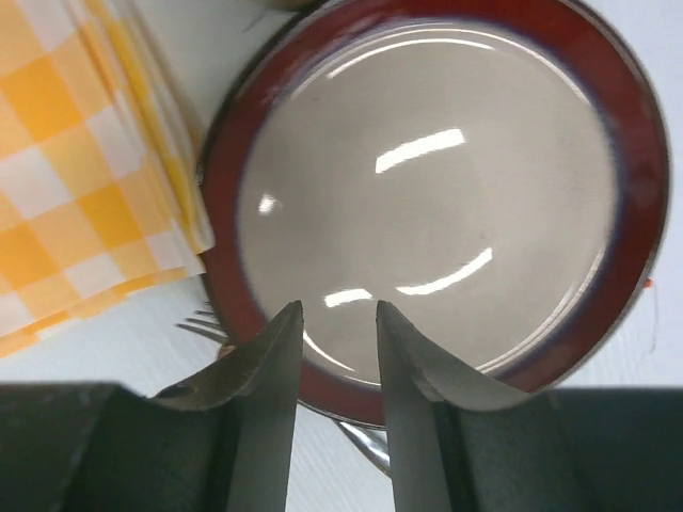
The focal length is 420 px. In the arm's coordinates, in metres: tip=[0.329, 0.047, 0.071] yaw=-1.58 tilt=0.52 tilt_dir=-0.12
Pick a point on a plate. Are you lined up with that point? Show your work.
Plate: pixel (454, 160)
Spot straight below the gripper: (330, 249)
Offset right in the picture ≈ 0.056 m
Offset up in the picture ≈ 0.044 m
Picture right, in the arm's axes = (cos(yaw), sin(yaw)) = (cos(-1.58), sin(-1.58)) = (-0.009, -1.000)
Picture up, in the arm's axes = (-sin(yaw), cos(yaw)) = (1.000, -0.009)
Move = offset right × picture right + offset up × picture up = 0.056 × (-0.009, -1.000) + 0.044 × (1.000, -0.009) = (0.043, -0.056) m
Goal = tip + move = (0.329, 0.047) + (0.043, -0.056) = (0.372, -0.009) m
Length of the move = √(0.043² + (-0.056)²) = 0.071 m
Lined up (within 0.02 m)? 0.071 ≥ 0.02, so no
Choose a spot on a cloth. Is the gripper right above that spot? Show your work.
Cloth: pixel (102, 216)
Spot straight below the gripper: (330, 249)
Offset right in the picture ≈ -0.107 m
Offset up in the picture ≈ 0.018 m
Picture right, in the arm's axes = (cos(yaw), sin(yaw)) = (cos(-1.58), sin(-1.58)) = (-0.009, -1.000)
Picture up, in the arm's axes = (-sin(yaw), cos(yaw)) = (1.000, -0.009)
Move = offset right × picture right + offset up × picture up = -0.107 × (-0.009, -1.000) + 0.018 × (1.000, -0.009) = (0.019, 0.107) m
Goal = tip + move = (0.329, 0.047) + (0.019, 0.107) = (0.348, 0.154) m
Length of the move = √(0.019² + 0.107²) = 0.109 m
Lined up (within 0.02 m)? 0.109 ≥ 0.02, so no
